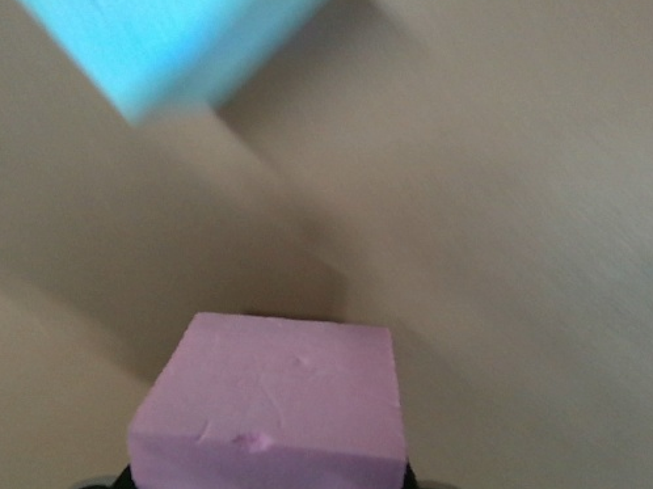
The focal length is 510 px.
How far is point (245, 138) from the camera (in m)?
0.169
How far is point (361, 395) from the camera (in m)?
0.128
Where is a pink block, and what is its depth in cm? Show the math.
Position in the image: (268, 446)
Endpoints: (130, 448), (404, 448)
Apparent size = 404 − 130 = 274 px
True size ≈ 6.1 cm
Distance from the camera = focal length × true size / apparent size = 510 × 6.1 / 274 = 11.4 cm
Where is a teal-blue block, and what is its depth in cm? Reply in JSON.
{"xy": [165, 29], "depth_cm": 10.3}
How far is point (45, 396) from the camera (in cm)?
21.7
